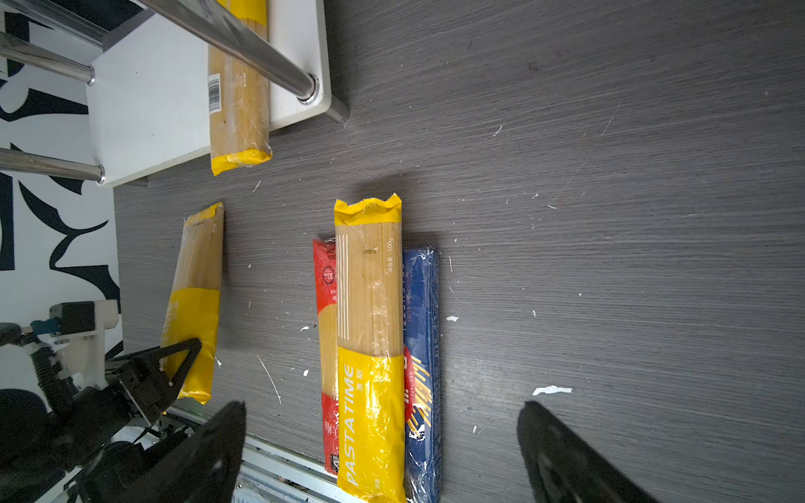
In the pointing direction, the distance still to close between the jaws and the red pack near (323, 247) is 0.268 m.
Lining my fingers up with the yellow PASTATIME bag near (370, 383) takes a sideways move of 0.023 m left.
In camera coordinates, the yellow PASTATIME bag near (370, 383) has a depth of 0.299 m.
The red pack near (323, 247) lies to the gripper's left.
